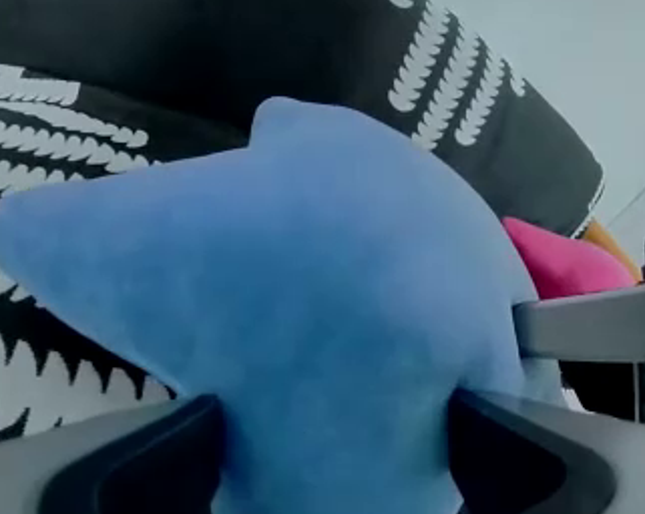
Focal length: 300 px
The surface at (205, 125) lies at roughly 33 centimeters from the camera.
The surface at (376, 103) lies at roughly 35 centimeters from the camera.
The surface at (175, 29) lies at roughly 27 centimeters from the camera.
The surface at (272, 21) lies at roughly 28 centimeters from the camera.
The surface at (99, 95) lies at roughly 28 centimeters from the camera.
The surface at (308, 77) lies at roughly 32 centimeters from the camera.
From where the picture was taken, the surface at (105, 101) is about 28 centimeters away.
